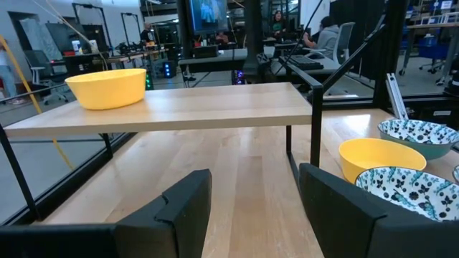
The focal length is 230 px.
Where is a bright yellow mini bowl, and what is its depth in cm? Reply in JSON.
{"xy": [367, 153], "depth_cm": 42.6}
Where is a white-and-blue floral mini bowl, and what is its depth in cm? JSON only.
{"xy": [423, 193], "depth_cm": 30.3}
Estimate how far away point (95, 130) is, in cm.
29.6
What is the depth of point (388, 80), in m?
0.678
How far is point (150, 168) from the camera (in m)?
0.491
